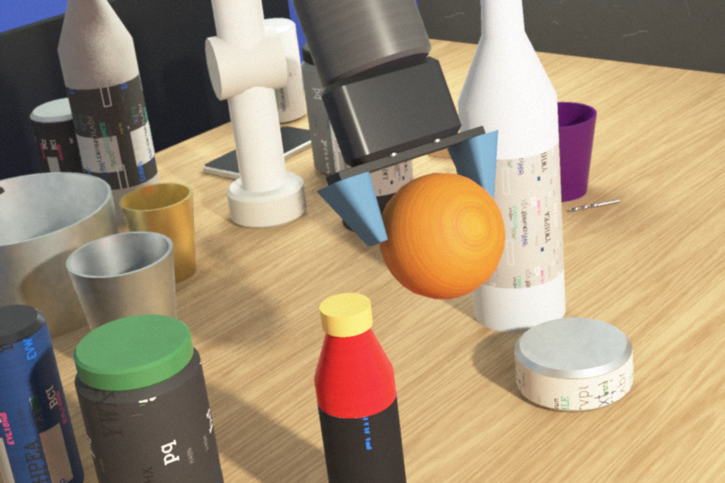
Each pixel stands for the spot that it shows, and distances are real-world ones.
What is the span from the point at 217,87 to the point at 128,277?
327 mm

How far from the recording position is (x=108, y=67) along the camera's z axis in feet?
3.894

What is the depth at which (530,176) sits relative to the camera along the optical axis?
2.952 feet

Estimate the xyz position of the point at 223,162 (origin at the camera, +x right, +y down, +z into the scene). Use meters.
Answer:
(-0.160, -0.091, 1.370)

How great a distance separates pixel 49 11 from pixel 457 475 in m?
5.021

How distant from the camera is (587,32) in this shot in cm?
160.3

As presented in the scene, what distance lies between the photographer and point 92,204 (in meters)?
1.134

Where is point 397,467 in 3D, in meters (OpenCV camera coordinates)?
(0.022, 0.139, 0.725)

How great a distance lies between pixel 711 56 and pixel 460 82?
0.322m

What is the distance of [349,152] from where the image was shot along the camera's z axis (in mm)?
712

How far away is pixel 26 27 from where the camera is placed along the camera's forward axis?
164.0 centimetres

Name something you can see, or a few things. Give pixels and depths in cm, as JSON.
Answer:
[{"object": "cup", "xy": [165, 219], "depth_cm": 107.3}]

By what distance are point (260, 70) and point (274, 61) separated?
1.7 cm

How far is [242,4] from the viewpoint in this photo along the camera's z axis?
1.123 m

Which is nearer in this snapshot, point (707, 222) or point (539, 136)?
point (539, 136)

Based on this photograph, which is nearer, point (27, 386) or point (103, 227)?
point (27, 386)

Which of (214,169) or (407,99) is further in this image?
(214,169)

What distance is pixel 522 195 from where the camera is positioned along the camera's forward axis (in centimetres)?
90.5
